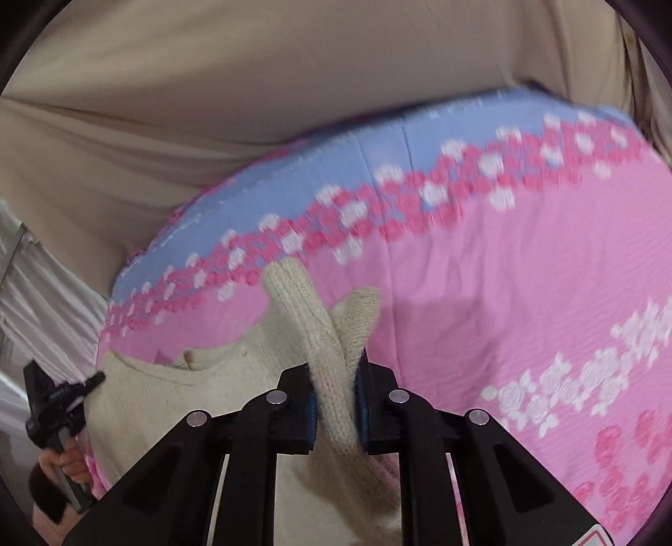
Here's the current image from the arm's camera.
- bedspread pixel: (504, 273)
